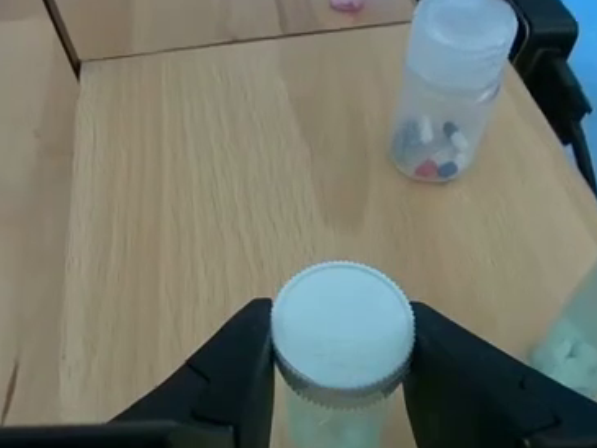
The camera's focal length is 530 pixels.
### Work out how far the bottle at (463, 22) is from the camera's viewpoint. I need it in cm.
roughly 16.3 cm

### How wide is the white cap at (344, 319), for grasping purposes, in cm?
roughly 2.6 cm

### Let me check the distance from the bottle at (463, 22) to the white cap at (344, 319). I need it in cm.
roughly 11.3 cm

